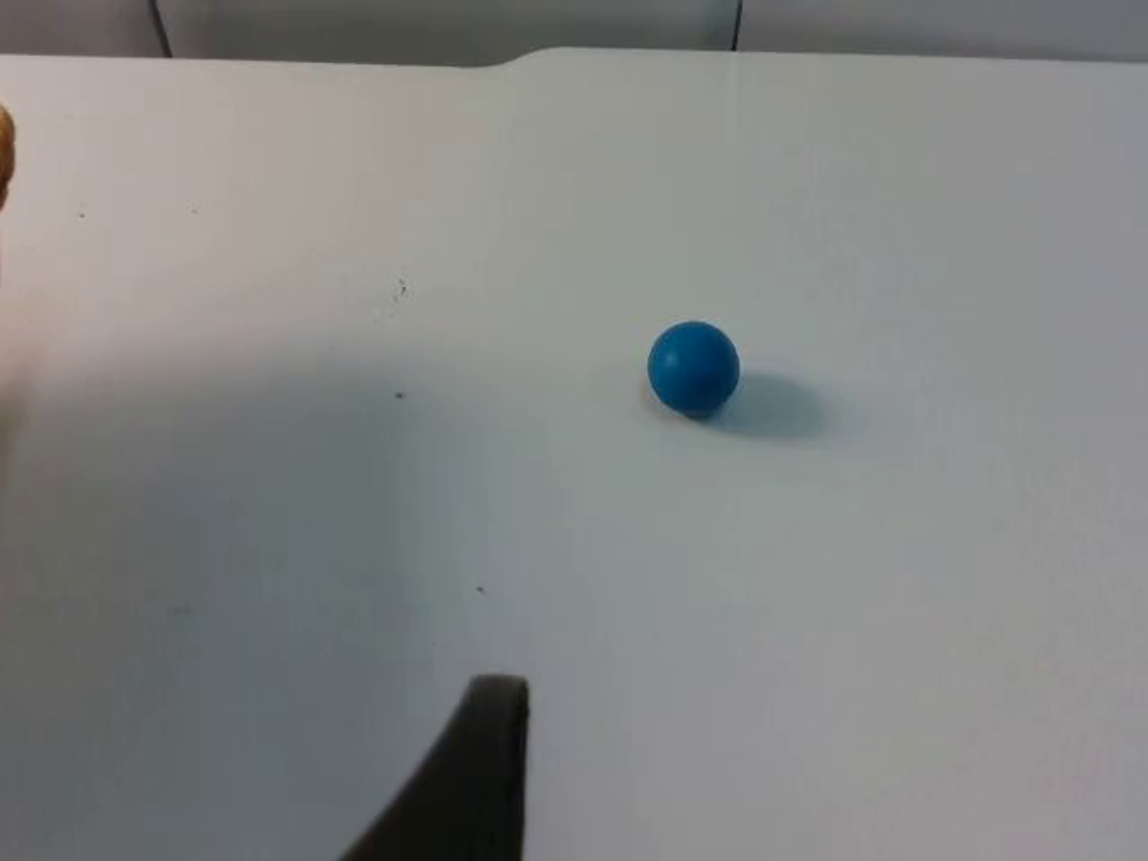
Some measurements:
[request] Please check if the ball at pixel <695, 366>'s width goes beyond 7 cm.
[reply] no
